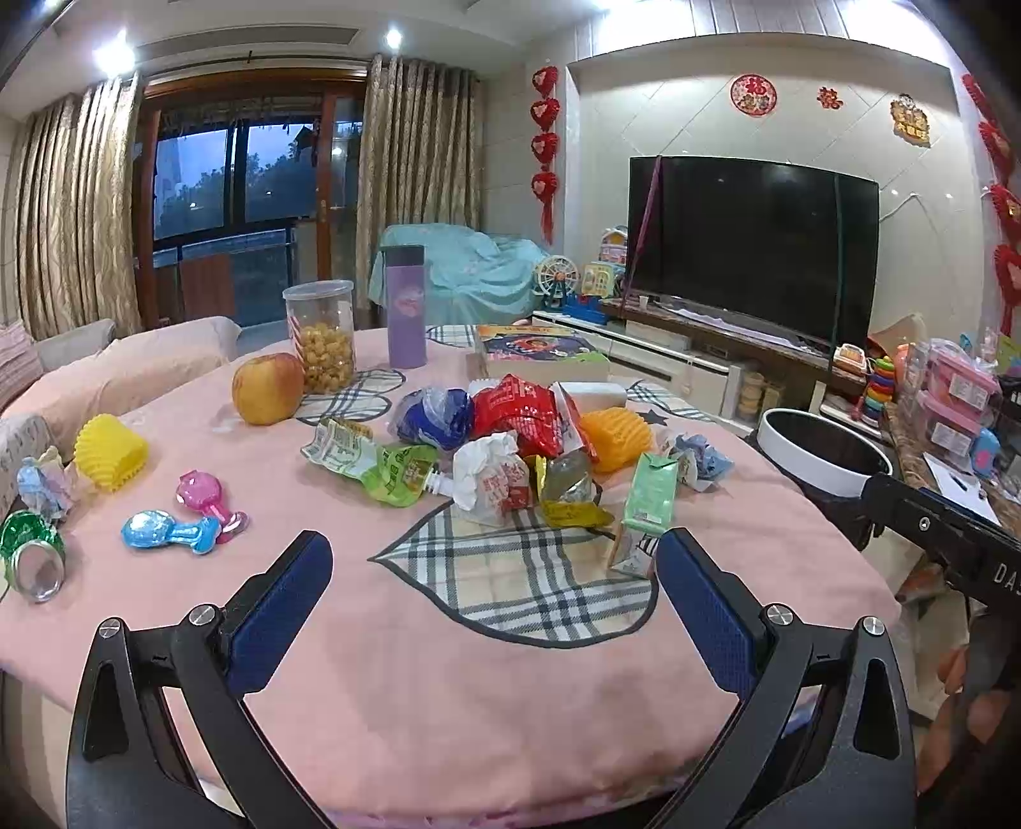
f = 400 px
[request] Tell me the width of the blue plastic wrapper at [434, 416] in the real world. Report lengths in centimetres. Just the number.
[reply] 5
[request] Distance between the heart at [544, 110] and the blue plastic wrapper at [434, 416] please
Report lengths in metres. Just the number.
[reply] 2.50
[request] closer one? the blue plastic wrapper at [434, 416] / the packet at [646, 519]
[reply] packet
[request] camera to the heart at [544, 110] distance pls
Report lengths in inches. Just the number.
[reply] 74
